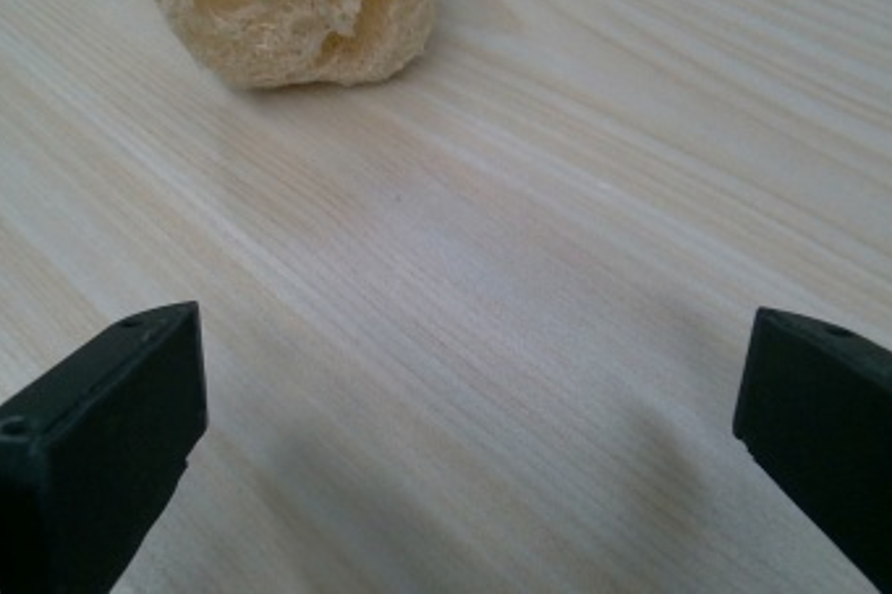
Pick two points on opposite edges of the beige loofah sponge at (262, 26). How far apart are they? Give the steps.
Physical size ≈ 5.9 cm
Edge pixels: (171, 26), (430, 26)
Size in the image = 430 - 171 = 259 px
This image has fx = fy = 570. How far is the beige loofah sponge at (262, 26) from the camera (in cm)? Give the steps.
Distance = focal length · physical size / size in the image = 570 · 5.9 / 259 = 13.0 cm
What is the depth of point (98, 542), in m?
0.060
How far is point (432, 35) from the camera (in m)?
0.161
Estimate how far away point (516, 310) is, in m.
0.122
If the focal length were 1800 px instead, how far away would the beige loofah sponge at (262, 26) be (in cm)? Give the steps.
Distance = focal length · physical size / size in the image = 1800 · 5.9 / 259 = 41.0 cm
